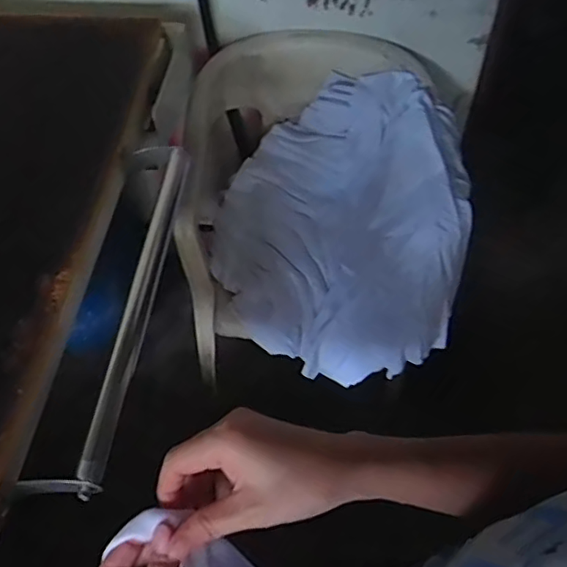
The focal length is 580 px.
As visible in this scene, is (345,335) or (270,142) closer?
(345,335)

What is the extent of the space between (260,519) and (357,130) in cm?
102.2

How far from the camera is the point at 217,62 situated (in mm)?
1282

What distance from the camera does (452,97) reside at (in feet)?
4.120

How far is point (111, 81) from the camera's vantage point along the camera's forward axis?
3.371ft

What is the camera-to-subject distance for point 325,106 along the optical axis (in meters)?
1.267

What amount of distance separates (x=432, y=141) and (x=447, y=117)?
3.94 inches

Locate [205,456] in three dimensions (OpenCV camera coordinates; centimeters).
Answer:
(-4.9, 10.8, 36.1)

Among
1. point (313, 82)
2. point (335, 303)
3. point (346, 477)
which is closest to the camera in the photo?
point (346, 477)

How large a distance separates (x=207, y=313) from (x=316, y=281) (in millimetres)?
296

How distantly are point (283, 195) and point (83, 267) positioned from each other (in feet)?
2.046

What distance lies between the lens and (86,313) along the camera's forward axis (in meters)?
1.401

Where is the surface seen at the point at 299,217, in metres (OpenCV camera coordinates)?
(0.035, -0.144, 1.272)

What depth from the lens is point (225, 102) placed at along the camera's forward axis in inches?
53.08

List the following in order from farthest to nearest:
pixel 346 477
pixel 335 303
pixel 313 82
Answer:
1. pixel 313 82
2. pixel 335 303
3. pixel 346 477

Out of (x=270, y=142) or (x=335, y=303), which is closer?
(x=335, y=303)

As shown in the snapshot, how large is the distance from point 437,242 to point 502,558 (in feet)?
2.750

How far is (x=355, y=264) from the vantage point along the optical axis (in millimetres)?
1141

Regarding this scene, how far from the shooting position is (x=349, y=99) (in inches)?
48.90

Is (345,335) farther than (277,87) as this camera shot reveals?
No

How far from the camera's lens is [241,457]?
13.97 inches

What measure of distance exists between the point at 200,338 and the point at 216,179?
412mm

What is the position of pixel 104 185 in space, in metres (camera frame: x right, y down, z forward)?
(-0.264, -0.144, 0.853)
